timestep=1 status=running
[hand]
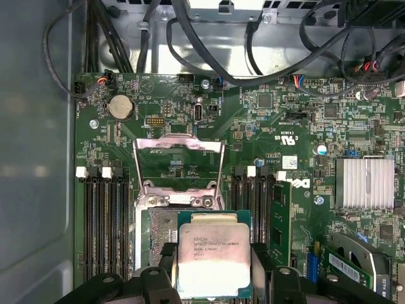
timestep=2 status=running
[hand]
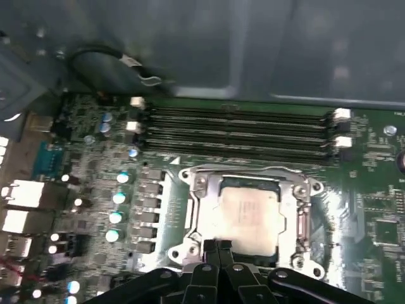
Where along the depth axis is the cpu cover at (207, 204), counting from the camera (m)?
approx. 0.175 meters
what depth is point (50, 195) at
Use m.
approx. 0.175 meters
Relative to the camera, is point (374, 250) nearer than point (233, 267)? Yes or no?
no
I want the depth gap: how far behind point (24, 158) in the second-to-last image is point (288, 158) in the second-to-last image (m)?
approx. 0.063 meters
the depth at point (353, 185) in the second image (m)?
approx. 0.175 meters
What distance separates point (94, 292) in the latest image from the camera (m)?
approx. 0.170 meters
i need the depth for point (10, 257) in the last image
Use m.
approx. 0.169 meters
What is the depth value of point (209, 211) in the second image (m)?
approx. 0.174 meters
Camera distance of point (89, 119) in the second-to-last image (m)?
approx. 0.214 meters
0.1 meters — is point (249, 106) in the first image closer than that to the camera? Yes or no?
no
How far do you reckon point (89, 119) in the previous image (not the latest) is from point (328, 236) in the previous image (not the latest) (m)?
approx. 0.231 meters
